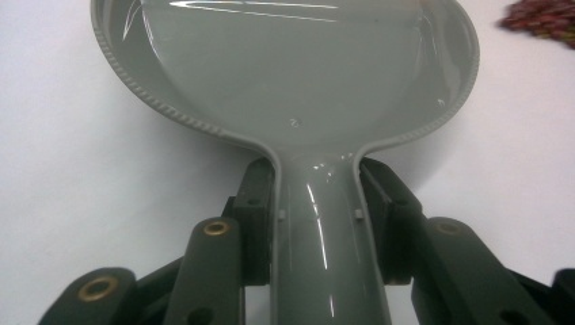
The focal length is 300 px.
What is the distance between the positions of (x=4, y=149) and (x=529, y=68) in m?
0.326

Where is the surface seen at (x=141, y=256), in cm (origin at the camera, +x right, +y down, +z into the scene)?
(-6.4, 4.1, 12.9)

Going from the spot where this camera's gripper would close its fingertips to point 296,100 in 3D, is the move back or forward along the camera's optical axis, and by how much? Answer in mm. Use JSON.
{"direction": "forward", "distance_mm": 56}

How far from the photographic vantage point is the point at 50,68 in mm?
172

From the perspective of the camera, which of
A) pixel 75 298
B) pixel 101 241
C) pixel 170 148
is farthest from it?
pixel 170 148

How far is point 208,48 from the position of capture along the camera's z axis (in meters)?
0.176

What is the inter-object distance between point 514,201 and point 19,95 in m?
0.277

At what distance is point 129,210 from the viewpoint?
137mm

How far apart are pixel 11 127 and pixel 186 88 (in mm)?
91

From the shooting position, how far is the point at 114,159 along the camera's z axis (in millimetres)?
148

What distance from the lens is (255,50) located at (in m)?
0.181

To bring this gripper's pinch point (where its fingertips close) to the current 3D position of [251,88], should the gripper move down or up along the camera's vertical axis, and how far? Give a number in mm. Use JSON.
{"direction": "up", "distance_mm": 50}

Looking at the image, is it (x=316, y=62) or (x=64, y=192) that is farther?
(x=316, y=62)

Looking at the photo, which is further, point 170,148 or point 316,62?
point 316,62

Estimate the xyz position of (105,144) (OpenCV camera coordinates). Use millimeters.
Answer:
(-94, -10, 151)

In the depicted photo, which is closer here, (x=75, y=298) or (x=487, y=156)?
(x=75, y=298)

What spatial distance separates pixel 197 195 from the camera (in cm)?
14.3

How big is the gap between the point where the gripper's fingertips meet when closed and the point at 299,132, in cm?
4.6

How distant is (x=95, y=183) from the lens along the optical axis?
142mm

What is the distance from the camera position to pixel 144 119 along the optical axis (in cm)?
16.0

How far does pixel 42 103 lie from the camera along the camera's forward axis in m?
0.160

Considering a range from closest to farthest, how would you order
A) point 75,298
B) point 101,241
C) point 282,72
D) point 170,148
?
point 75,298, point 101,241, point 170,148, point 282,72

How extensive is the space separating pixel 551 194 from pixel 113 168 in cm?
23.3

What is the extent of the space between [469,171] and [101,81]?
217 millimetres

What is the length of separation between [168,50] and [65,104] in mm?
63

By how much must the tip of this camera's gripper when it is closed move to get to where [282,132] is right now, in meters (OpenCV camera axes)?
(-0.012, -0.023, 0.039)

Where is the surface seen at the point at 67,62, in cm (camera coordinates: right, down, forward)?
(-13.2, -6.0, 17.5)
